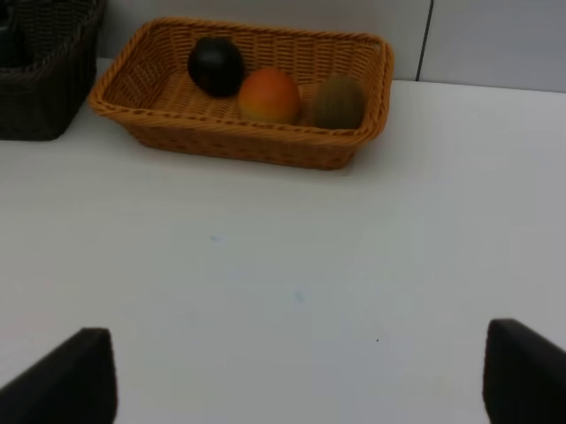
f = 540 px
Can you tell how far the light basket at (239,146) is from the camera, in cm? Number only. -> 53.6
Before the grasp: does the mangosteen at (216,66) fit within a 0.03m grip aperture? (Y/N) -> N.
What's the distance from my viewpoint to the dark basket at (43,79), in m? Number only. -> 0.527
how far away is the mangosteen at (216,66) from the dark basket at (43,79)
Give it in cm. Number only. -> 17.5
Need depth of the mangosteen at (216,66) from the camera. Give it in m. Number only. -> 0.595
